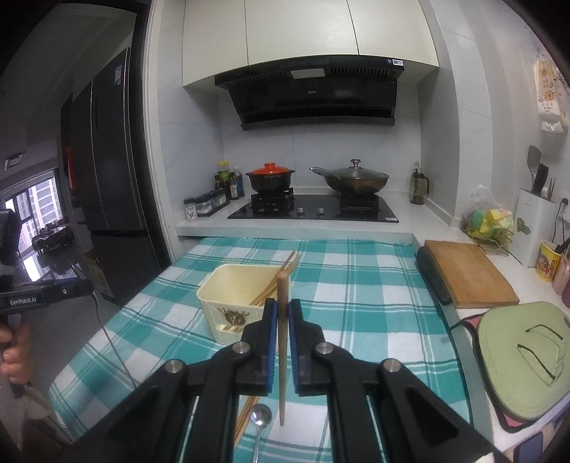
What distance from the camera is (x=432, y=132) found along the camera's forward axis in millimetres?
807

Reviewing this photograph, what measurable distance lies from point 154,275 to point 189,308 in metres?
0.731

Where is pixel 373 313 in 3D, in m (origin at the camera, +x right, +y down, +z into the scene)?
(0.211, 0.154, 0.456)

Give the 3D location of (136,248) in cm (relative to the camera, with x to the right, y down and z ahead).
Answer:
(-81.2, 0.9, 104.0)

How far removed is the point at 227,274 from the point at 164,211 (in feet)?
2.061

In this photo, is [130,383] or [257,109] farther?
[257,109]

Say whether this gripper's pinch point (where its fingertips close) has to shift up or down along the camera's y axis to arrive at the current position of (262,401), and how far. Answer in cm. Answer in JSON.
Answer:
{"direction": "down", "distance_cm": 21.9}

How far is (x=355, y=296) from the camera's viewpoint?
52.1 centimetres

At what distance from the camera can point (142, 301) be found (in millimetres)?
541

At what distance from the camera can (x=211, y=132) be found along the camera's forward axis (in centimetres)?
117.6

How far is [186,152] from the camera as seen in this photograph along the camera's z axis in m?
0.987

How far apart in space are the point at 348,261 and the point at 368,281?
11.7 centimetres

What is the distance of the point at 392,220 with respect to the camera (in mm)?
799

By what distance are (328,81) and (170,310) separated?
1162 mm

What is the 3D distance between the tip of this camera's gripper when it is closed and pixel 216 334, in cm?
33.2

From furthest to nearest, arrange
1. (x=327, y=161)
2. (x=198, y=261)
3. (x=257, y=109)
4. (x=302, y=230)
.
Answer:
(x=327, y=161) > (x=257, y=109) > (x=302, y=230) > (x=198, y=261)

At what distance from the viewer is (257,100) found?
983 mm

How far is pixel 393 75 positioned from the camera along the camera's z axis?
0.684 m

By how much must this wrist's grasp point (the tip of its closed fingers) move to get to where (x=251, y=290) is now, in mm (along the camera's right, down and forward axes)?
(-66, 58, 338)

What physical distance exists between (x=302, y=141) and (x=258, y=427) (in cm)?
131.8

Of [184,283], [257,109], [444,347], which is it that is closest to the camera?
[444,347]

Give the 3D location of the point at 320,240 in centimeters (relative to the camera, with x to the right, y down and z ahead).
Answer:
(14.6, -2.3, 80.8)

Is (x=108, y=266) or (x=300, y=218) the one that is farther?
(x=108, y=266)

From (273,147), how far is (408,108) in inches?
34.57

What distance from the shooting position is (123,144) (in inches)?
30.87

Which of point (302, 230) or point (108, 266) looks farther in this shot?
point (108, 266)

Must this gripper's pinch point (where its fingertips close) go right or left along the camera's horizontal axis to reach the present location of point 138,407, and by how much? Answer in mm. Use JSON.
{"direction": "left", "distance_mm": 42}
